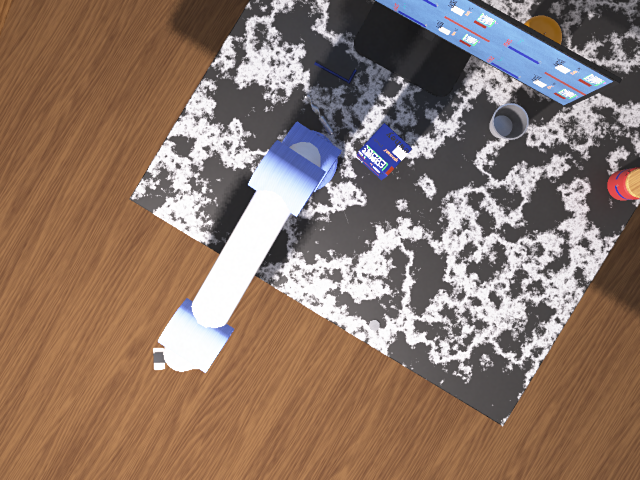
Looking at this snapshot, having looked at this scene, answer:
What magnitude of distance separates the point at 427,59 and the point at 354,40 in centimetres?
15.0

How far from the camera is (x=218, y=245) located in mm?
2304

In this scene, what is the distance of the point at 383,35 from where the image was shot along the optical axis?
2288mm

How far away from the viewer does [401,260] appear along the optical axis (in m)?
2.31

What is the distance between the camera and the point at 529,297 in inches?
90.78

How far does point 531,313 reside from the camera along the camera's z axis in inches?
90.80

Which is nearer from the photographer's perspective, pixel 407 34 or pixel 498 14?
pixel 498 14

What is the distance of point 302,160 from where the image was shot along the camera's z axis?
6.404 feet

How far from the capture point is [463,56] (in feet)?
7.51

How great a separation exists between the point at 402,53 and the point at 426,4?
331 millimetres

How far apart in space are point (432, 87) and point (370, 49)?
145 millimetres

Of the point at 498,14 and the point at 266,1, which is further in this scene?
the point at 266,1

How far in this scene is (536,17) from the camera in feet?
7.35

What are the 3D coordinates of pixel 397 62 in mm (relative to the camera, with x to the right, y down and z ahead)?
(154, -354, 2289)

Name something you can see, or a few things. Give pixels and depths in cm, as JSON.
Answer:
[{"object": "box", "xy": [383, 152], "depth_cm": 208.5}]

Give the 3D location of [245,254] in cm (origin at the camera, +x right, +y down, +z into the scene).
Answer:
(-12.7, 2.5, 195.9)

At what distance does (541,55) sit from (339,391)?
1388mm

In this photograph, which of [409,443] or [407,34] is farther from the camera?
[409,443]
